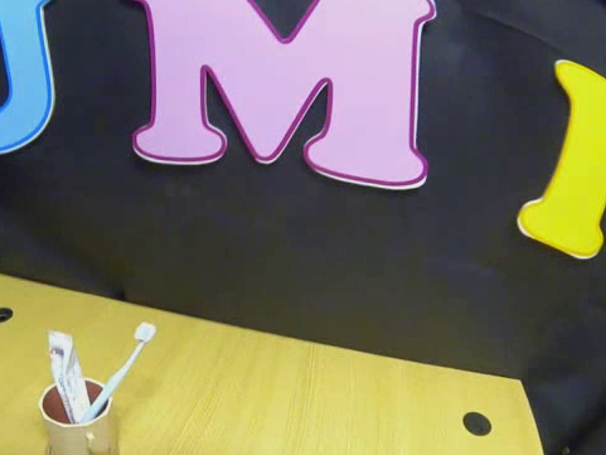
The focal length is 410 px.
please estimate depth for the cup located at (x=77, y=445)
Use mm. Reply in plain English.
Seen from the camera, the cup located at (x=77, y=445) lies at a depth of 304 millimeters.

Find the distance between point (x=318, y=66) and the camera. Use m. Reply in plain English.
The estimated depth of point (x=318, y=66) from the camera is 0.440 meters.

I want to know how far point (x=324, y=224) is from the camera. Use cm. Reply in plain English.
Point (x=324, y=224) is at a depth of 54.0 centimeters.

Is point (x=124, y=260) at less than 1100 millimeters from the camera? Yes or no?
yes

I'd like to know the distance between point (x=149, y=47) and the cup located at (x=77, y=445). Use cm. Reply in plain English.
The straight-line distance between point (x=149, y=47) and the cup located at (x=77, y=445) is 52.3 centimeters.

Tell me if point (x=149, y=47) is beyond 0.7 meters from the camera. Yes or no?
no

